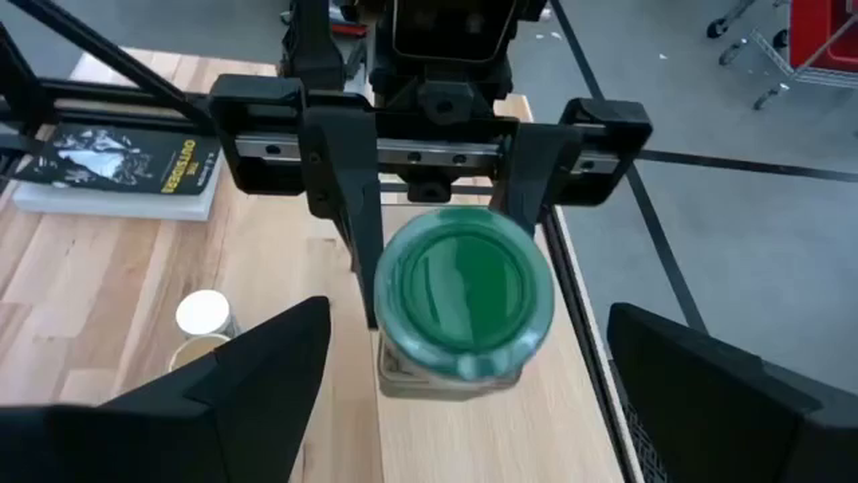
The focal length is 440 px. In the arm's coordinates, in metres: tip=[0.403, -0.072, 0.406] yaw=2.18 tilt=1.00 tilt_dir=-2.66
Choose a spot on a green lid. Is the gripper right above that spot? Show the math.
Green lid: at (463, 275)
Where the gripper would land: (473, 320)
Error right in the picture ~ -0.004 m
Error up in the picture ~ 0.008 m
Picture right, in the arm's axes = (cos(yaw), sin(yaw)) = (cos(2.18), sin(2.18)) = (-0.572, 0.820)
Picture up, in the arm's axes = (-sin(yaw), cos(yaw)) = (-0.820, -0.572)
Move = error right * picture right + error up * picture up = -0.004 * (-0.572, 0.820) + 0.008 * (-0.820, -0.572) = (-0.004, -0.008) m
Goal = tip + move = (0.403, -0.072) + (-0.004, -0.008) = (0.399, -0.080) m
Length of the move = sqrt((-0.004)**2 + (-0.008)**2) = 0.009 m
Lined up (within 0.02 m)? 0.009 < 0.02, so yes
